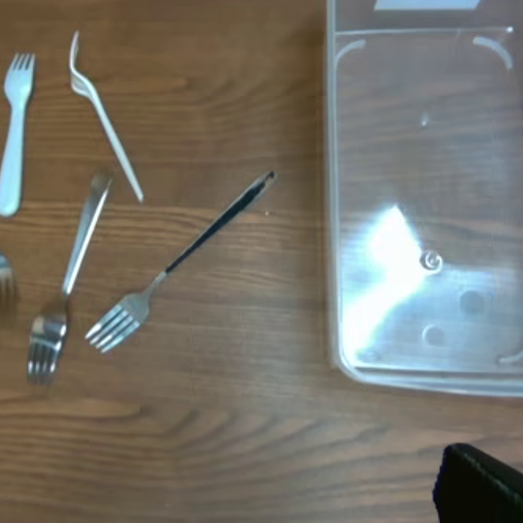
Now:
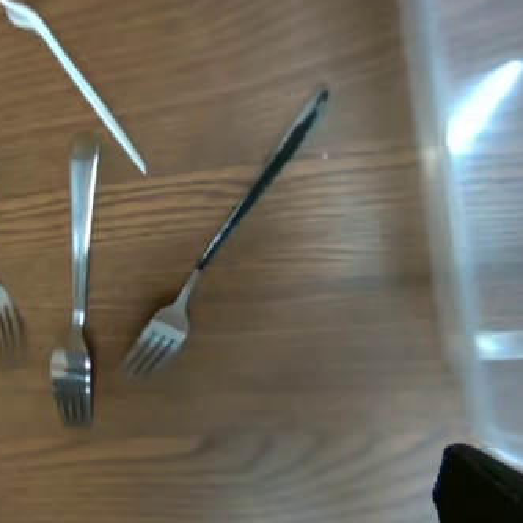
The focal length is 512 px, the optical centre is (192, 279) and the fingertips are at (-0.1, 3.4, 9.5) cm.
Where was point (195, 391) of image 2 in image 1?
[142, 366]
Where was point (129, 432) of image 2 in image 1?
[81, 394]
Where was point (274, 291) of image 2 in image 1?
[216, 297]
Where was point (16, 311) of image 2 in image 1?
[14, 283]
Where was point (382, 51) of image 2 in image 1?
[312, 158]
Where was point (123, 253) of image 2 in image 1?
[111, 253]
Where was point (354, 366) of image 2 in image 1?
[265, 362]
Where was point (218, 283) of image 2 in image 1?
[176, 285]
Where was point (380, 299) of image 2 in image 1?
[290, 315]
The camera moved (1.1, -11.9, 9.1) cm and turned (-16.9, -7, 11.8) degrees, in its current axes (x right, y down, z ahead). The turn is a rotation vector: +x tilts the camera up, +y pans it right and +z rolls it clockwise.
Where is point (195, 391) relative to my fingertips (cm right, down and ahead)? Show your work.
Same point in image 1: (142, 366)
Lens distortion: small
Without the rotation = (142, 366) rotated by (16.9, 7, -11.8) degrees = (208, 217)
Disparity in y = 217 - 391 = -174 px
Pixels from centre = 217 - 279 = -62 px
Depth = (focal length × move down - pixels from centre × move ahead) / disparity = (512 × (-11.9) - (-62) × 9.1) / (-174) = (-6092.8 - (-564.2)) / (-174) = -5528.6 / (-174) = 31.8 cm
Right of the camera = (x - centre x) × depth / focal length = (195 - 192) × 31.8 / 512 = 0.2 cm
Down from the camera = (y - centre y) × depth / focal length = (391 - 279) × 31.8 / 512 = 7.0 cm
From the fingertips = (right, down, depth) - fingertips = (0.2, 7.0, 31.8) - (-0.1, 3.4, 9.5) = (0.3, 3.6, 22.3) cm
Between the fingers? no
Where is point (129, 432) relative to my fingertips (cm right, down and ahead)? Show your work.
Same point in image 1: (81, 394)
Lens distortion: small
Without the rotation = (81, 394) rotated by (16.9, 7, -11.8) degrees = (157, 254)
Disparity in y = 254 - 432 = -178 px
Pixels from centre = 254 - 279 = -25 px
Depth = (focal length × move down - pixels from centre × move ahead) / disparity = (512 × (-11.9) - (-25) × 9.1) / (-178) = (-6092.8 - (-227.5)) / (-178) = -5865.3 / (-178) = 33.0 cm
Right of the camera = (x - centre x) × depth / focal length = (129 - 192) × 33.0 / 512 = -4.1 cm
Down from the camera = (y - centre y) × depth / focal length = (432 - 279) × 33.0 / 512 = 9.9 cm
From the fingertips = (right, down, depth) - fingertips = (-4.1, 9.9, 33.0) - (-0.1, 3.4, 9.5) = (-4.0, 6.5, 23.5) cm
Between the fingers? no
